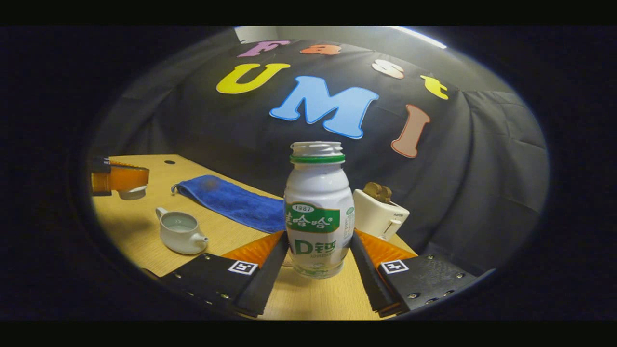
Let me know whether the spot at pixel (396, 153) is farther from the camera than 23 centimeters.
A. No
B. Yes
B

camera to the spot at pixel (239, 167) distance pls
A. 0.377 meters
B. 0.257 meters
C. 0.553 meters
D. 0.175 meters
C

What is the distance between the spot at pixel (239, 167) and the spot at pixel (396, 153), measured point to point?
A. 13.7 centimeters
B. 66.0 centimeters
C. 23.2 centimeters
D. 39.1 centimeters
B

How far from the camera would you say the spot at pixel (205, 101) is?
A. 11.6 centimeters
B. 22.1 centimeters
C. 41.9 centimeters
C

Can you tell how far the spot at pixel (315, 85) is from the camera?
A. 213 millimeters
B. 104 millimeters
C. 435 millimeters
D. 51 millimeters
C

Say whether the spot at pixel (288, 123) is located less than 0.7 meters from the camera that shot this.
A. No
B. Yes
B

